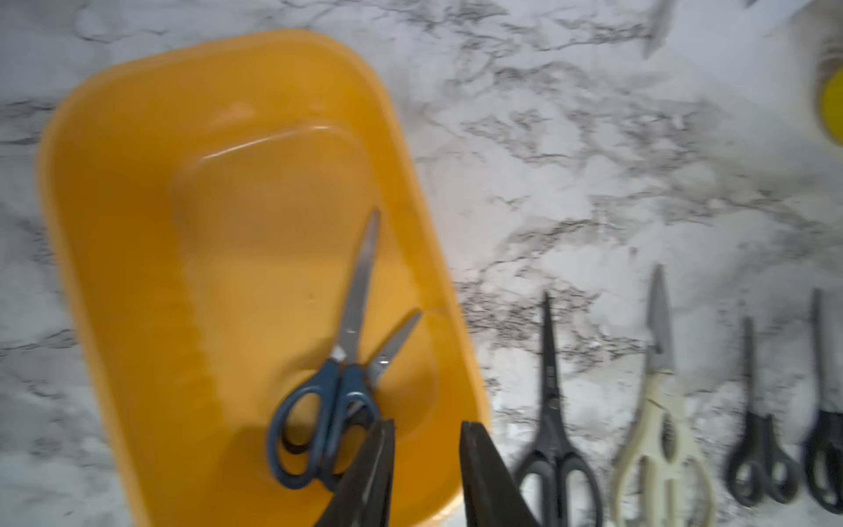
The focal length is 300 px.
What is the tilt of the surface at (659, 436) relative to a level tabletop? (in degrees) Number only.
12

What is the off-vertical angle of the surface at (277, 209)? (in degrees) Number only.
90

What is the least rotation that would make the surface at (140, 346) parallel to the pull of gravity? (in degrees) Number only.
1

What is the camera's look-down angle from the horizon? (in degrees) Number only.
81

